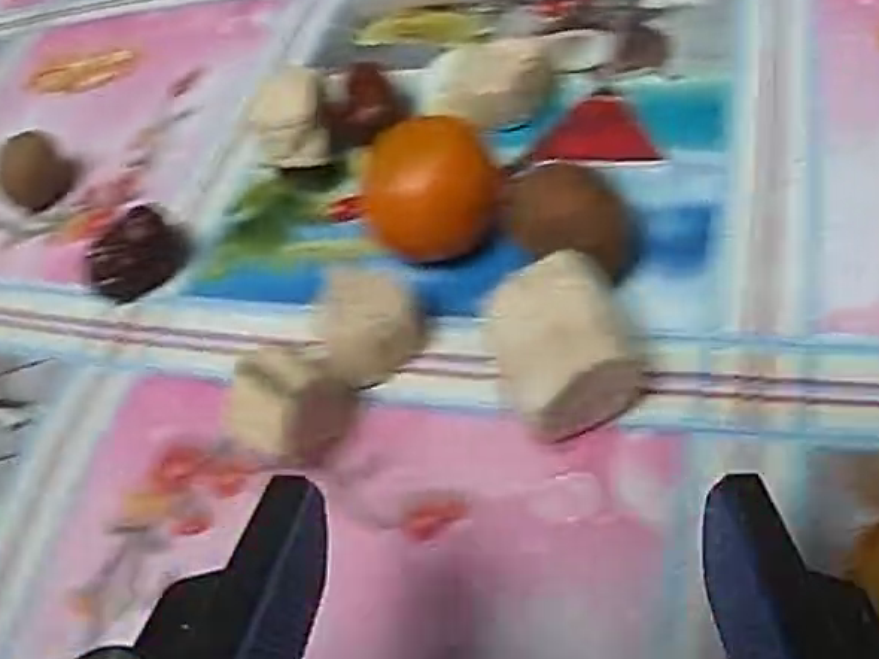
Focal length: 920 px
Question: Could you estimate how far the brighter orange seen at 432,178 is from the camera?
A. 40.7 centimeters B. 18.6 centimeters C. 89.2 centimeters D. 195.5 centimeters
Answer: B.

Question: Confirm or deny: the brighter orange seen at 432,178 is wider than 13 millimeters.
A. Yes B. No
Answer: A.

